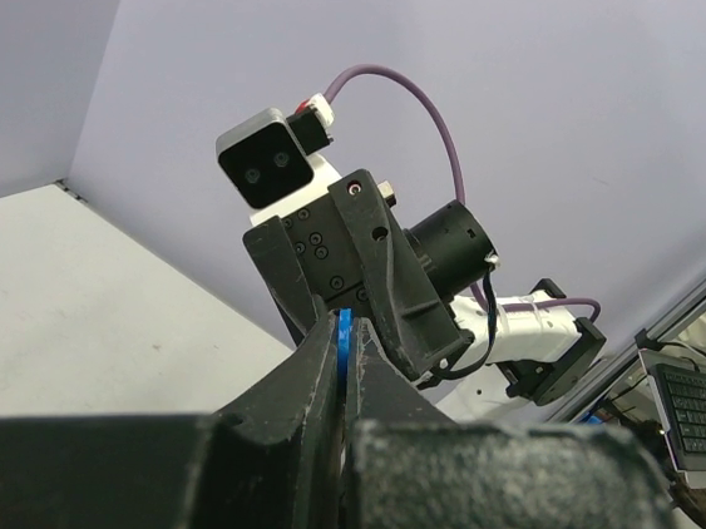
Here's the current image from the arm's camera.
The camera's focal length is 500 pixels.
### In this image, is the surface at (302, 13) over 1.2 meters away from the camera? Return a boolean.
false

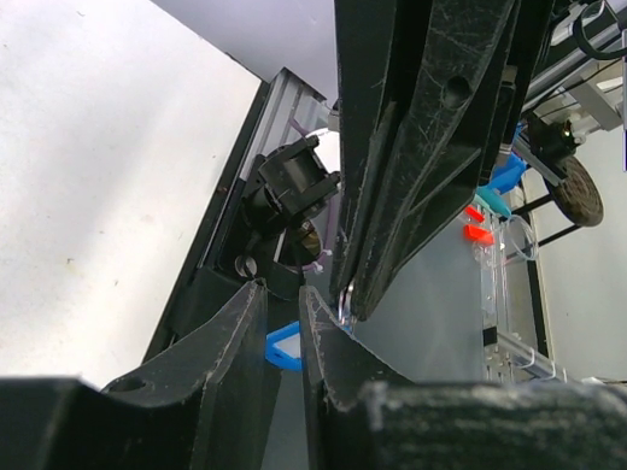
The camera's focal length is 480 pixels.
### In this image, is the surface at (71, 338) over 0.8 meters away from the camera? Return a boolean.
false

